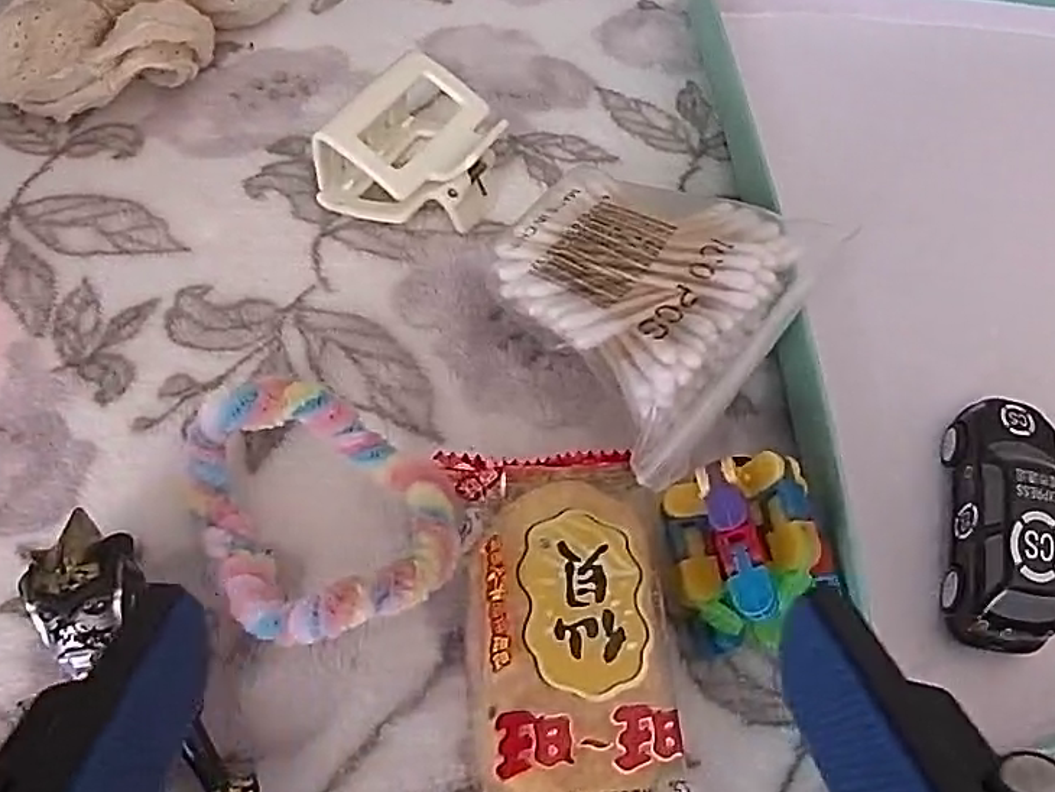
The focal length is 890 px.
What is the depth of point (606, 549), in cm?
19.4
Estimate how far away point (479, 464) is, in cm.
21.0
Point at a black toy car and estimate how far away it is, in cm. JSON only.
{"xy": [1010, 495], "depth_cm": 20.1}
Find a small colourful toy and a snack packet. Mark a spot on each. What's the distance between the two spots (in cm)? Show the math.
Small colourful toy: pixel (746, 541), depth ≈ 18.9 cm
Snack packet: pixel (577, 736), depth ≈ 16.9 cm
Gap across the image ≈ 5.3 cm
Depth gap = 18.9 - 16.9 = 2.0 cm
Straight-line distance = √(gap across the image² + depth gap²) = √(5.3² + 2.0²) = 5.7 cm
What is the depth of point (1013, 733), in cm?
19.4
